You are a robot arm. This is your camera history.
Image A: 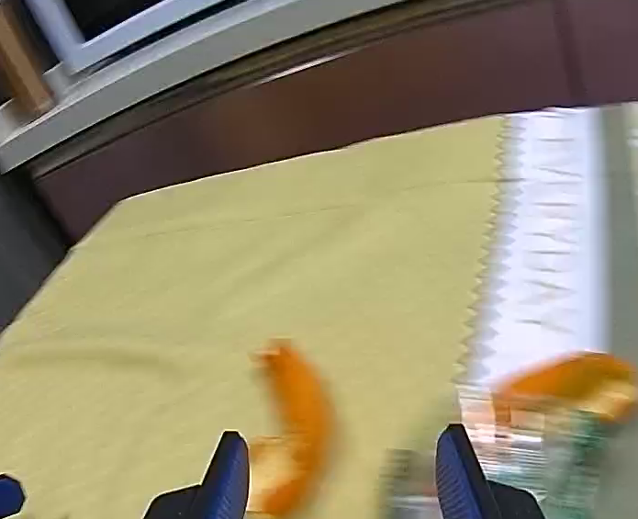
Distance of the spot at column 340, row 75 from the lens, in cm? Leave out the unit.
62.4

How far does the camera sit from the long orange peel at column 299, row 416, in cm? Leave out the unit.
20.4

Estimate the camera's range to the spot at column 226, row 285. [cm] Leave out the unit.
32.2

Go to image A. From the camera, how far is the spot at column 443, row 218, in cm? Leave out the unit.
29.1

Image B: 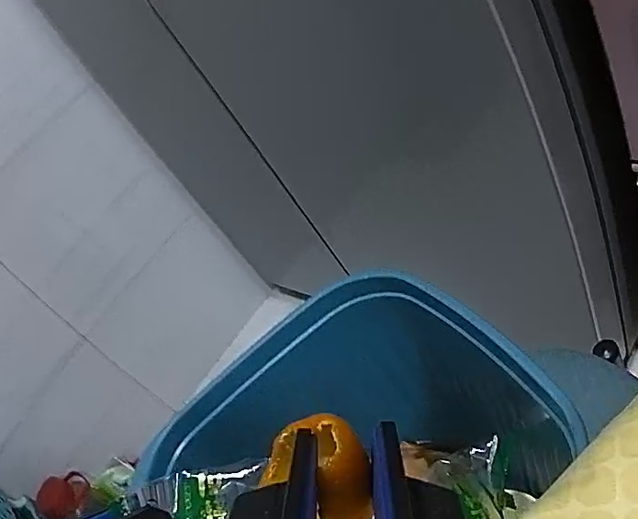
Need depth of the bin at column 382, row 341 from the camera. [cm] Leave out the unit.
32.3

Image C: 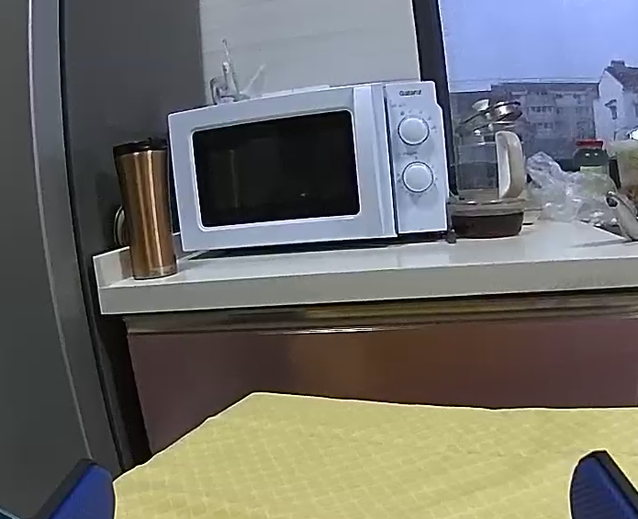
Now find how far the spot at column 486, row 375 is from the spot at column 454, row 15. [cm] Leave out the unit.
97.8

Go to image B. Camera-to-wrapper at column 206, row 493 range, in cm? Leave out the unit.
18.5

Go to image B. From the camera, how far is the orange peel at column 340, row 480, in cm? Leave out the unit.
12.1

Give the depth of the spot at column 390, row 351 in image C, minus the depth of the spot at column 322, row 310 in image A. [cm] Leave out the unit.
44.7

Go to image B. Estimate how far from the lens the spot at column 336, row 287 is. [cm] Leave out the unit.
30.6

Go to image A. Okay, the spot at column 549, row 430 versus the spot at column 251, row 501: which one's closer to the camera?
spot at column 549, row 430

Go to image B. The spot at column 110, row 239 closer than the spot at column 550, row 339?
no

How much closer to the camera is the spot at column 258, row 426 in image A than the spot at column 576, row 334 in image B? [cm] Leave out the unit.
52.3

